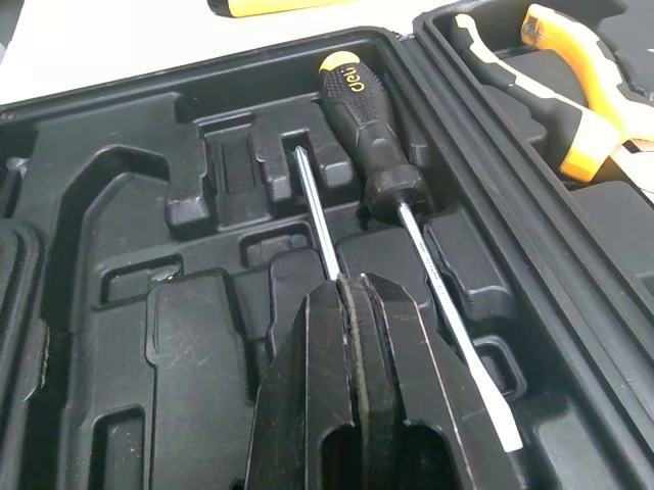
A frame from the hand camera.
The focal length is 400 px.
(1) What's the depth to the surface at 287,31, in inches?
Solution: 9.0
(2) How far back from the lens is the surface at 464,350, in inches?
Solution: 3.9
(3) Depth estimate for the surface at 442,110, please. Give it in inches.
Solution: 5.5
